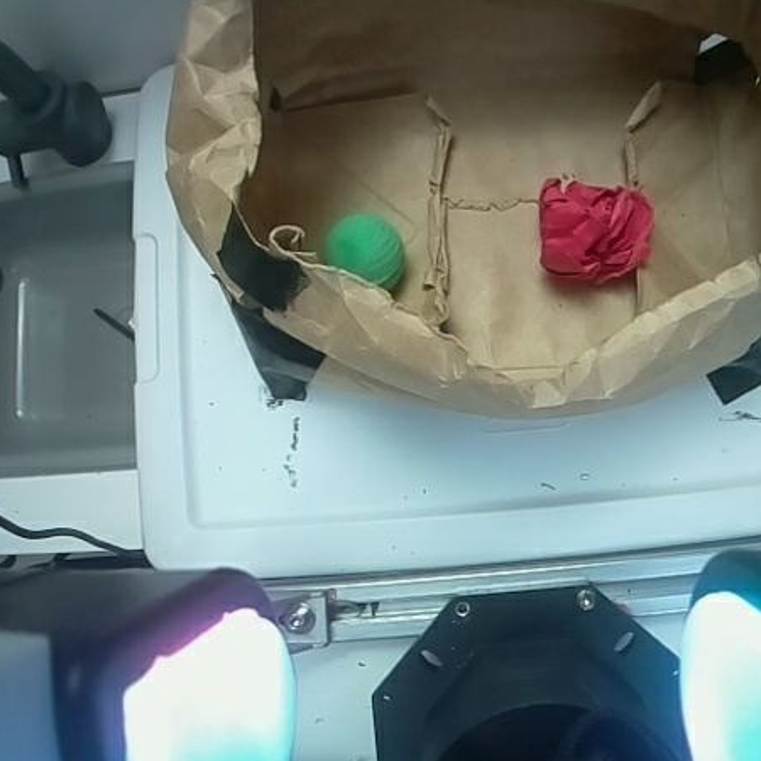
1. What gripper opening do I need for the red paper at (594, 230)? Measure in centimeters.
5.8 centimeters
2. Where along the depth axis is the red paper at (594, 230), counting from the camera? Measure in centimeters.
26.5 centimeters
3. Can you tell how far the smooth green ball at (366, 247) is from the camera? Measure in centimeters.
28.2 centimeters
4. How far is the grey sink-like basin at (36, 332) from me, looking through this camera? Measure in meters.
0.313 meters
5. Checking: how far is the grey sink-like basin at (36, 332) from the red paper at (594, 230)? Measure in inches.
12.6 inches
